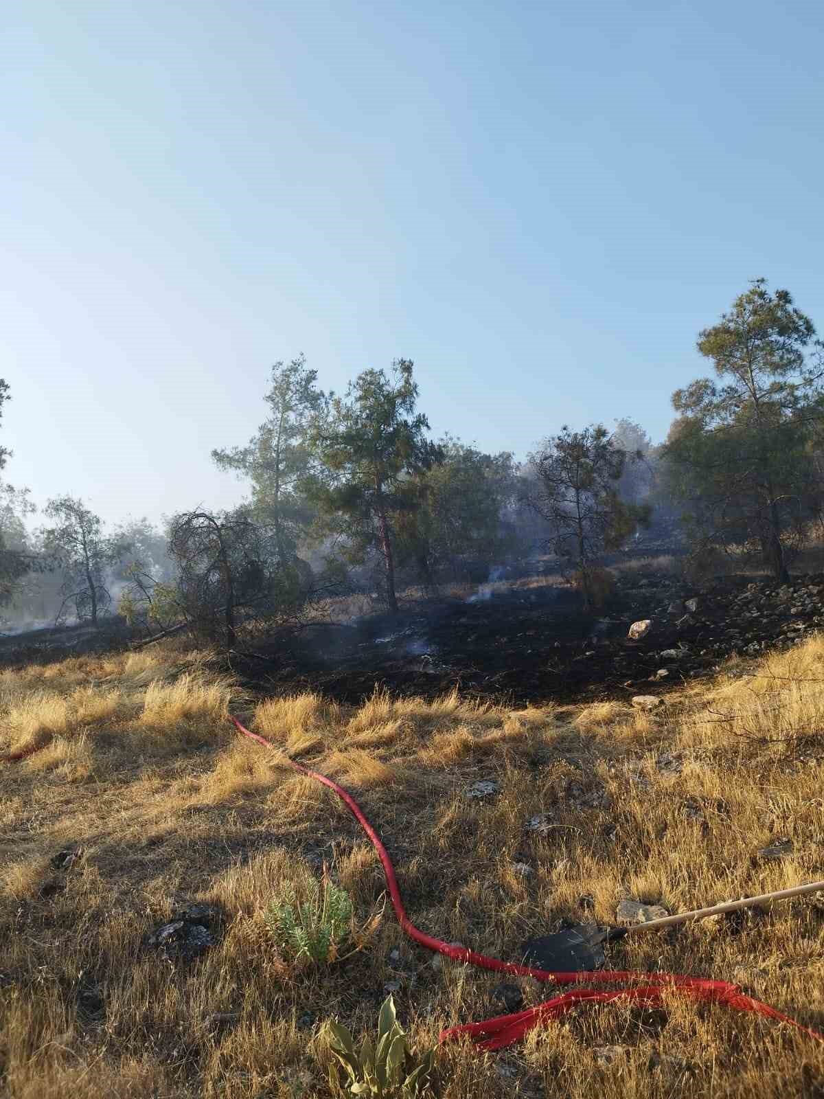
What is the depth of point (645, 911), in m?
3.182
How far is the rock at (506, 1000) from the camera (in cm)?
271.9
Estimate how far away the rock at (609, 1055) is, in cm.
228.9
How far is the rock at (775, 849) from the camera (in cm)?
358.6
